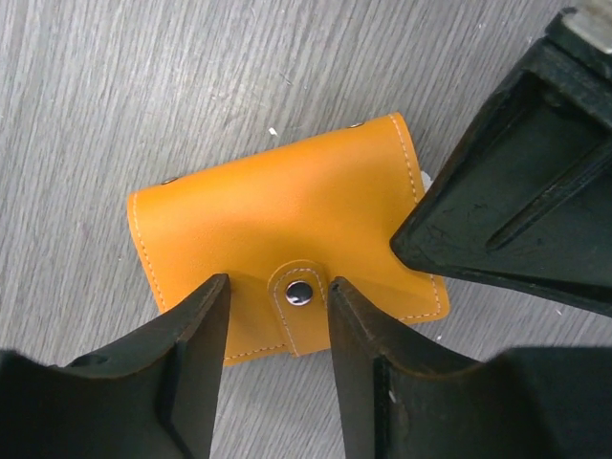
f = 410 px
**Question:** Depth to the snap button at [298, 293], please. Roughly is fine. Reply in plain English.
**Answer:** From where the picture was taken, the snap button at [298, 293] is about 6 in away.

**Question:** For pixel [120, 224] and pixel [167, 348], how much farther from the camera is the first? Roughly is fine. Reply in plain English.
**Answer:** The extra depth of pixel [120, 224] over pixel [167, 348] is 3 in.

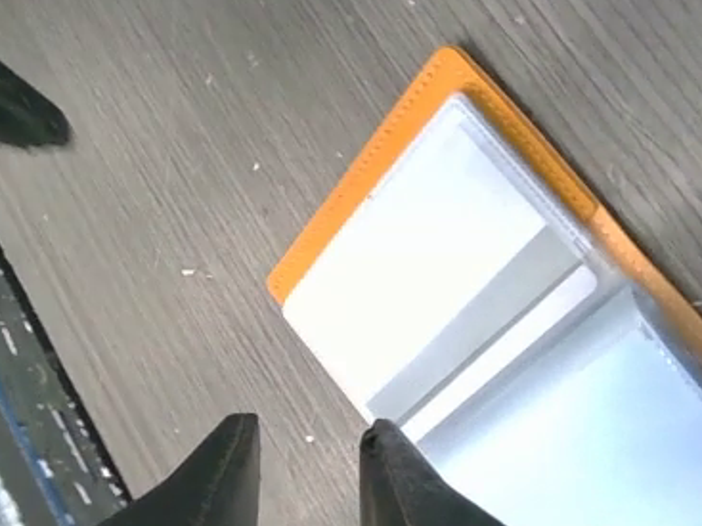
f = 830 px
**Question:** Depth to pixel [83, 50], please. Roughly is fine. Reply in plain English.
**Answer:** From where the picture was taken, pixel [83, 50] is about 13 in away.

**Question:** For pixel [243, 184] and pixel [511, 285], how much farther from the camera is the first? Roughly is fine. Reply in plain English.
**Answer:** The extra depth of pixel [243, 184] over pixel [511, 285] is 3 in.

